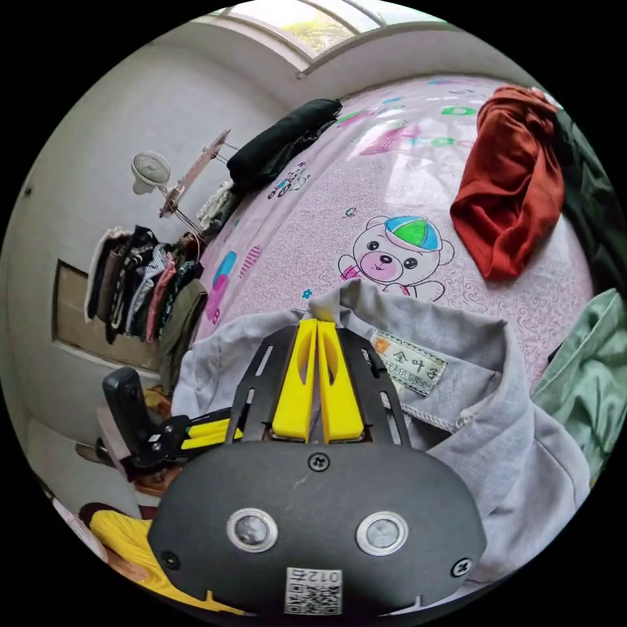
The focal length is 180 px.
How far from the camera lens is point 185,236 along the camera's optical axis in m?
0.910

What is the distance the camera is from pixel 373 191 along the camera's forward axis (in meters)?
0.207

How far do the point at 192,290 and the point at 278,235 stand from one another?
0.403m

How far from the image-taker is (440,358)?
0.099 metres

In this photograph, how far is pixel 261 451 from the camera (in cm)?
4.5

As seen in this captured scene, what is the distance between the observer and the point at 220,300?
1.322ft

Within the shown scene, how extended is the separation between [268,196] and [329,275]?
464mm

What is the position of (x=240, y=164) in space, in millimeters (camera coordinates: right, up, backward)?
(-276, 567, -503)

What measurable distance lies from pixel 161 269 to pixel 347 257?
0.727 m

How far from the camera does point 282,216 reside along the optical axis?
34.8 centimetres

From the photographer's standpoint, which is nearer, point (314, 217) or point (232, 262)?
point (314, 217)

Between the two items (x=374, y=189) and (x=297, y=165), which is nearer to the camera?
(x=374, y=189)

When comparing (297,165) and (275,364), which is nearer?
(275,364)

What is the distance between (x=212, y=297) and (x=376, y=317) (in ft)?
1.516

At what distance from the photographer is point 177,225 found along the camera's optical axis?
1.006 m

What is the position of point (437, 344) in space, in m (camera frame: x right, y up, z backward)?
(0.082, -0.017, -0.106)

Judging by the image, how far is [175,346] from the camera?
1.475 ft

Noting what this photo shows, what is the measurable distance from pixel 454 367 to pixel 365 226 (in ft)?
0.568

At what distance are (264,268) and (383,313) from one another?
23.6 centimetres

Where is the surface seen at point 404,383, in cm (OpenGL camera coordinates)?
(5.8, -4.1, -10.6)

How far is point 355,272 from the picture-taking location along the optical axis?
18.1 cm

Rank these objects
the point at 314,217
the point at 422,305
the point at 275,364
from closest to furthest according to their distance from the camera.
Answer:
the point at 275,364 < the point at 422,305 < the point at 314,217

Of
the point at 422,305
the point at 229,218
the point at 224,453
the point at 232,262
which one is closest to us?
the point at 224,453
